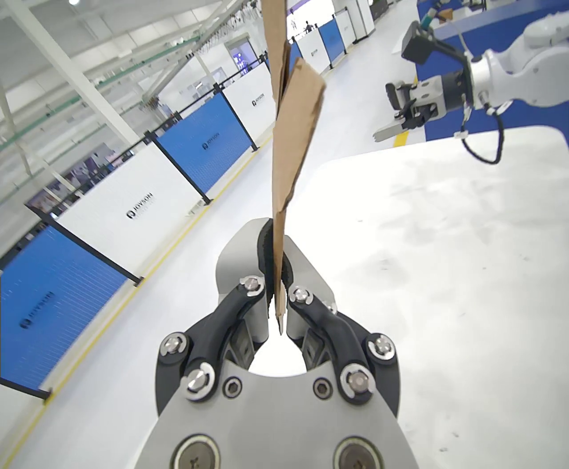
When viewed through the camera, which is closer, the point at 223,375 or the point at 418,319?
the point at 223,375

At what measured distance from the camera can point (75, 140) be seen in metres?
3.78

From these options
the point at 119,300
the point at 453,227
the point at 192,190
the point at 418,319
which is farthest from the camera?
the point at 192,190

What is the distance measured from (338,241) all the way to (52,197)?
195.21 inches

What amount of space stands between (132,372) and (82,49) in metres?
5.65

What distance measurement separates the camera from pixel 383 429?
0.165 ft

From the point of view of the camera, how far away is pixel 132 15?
157.83 inches

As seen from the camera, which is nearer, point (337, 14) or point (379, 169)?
point (379, 169)

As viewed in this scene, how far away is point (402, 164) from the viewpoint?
54.6 cm

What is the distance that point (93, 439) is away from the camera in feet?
3.90

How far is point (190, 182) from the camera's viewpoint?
2764 mm

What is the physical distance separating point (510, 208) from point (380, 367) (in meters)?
0.46

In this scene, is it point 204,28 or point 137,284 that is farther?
point 204,28

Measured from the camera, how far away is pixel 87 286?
6.434ft

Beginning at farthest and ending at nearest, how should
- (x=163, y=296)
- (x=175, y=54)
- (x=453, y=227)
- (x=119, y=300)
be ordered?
1. (x=175, y=54)
2. (x=119, y=300)
3. (x=163, y=296)
4. (x=453, y=227)

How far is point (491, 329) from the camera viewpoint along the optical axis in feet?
0.82

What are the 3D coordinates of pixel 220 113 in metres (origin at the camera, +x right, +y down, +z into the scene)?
(-0.850, -1.916, 3.157)

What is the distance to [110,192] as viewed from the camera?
211.7cm

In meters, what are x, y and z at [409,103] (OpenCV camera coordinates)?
(0.218, -0.225, 0.335)

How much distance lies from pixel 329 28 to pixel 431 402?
6338 millimetres

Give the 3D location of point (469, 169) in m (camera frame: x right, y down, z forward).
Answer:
(0.408, -0.149, 0.427)

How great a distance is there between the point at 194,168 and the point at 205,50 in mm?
4479

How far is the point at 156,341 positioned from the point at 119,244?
121.3 cm
